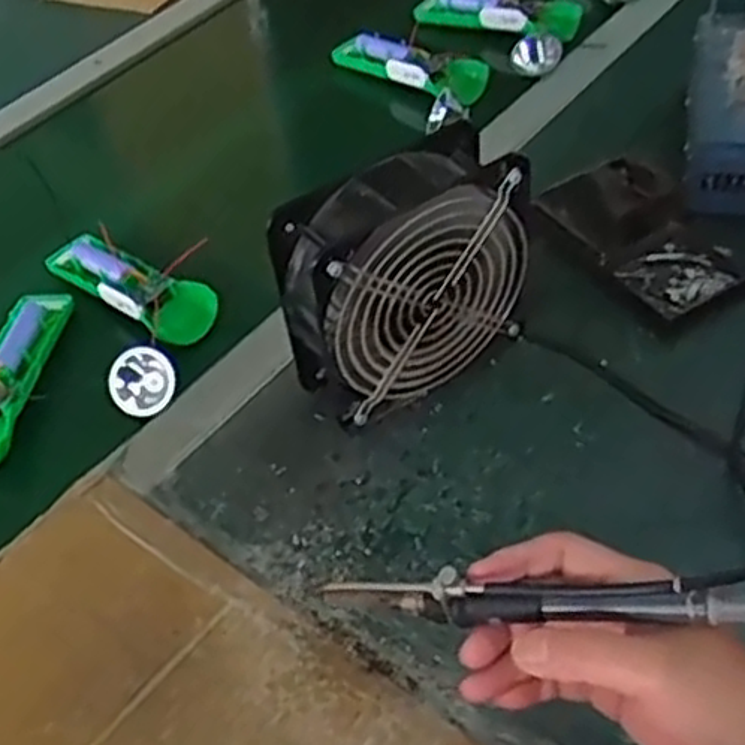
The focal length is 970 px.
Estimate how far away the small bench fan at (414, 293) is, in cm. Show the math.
Edge pixels: (283, 312), (530, 195)
True size ≈ 17.1 cm
Size in the image = sqrt((530 - 283)^2 + (312 - 195)^2) = 273 px
Depth = focal length * true size / size in the image = 970 * 17.1 / 273 = 60.8 cm
